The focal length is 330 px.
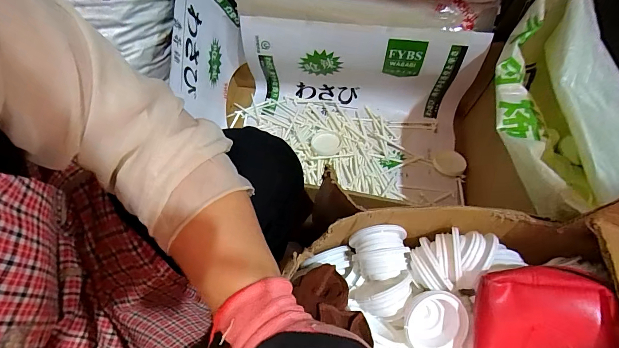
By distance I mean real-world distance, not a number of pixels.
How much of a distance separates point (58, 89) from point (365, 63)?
28.12 inches

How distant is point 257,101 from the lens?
95.5cm

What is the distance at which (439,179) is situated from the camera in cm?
85.3

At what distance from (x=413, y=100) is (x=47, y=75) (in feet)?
2.795

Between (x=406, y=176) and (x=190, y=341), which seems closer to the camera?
(x=190, y=341)

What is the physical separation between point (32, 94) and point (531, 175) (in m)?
0.581

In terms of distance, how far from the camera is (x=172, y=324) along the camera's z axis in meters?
0.470

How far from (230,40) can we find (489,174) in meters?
0.784

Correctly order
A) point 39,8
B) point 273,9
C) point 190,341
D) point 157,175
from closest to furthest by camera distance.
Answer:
point 39,8
point 157,175
point 190,341
point 273,9

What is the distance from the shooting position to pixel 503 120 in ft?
1.891

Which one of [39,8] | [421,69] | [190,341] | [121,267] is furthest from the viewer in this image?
[421,69]

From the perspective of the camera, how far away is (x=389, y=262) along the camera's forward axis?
40.6 cm

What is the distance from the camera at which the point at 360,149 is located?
882 millimetres

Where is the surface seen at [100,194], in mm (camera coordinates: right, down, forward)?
(-221, 21, 351)

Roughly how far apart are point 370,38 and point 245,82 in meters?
0.364

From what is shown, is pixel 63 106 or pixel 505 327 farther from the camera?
pixel 505 327

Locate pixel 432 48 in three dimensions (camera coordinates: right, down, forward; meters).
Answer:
(0.287, -0.292, 0.774)

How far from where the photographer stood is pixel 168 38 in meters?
0.641

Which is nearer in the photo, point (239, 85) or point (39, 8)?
point (39, 8)

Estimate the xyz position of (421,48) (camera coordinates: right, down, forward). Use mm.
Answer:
(262, -294, 772)

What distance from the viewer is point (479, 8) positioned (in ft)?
2.390

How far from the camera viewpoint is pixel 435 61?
0.796 meters

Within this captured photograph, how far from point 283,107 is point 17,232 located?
771 mm
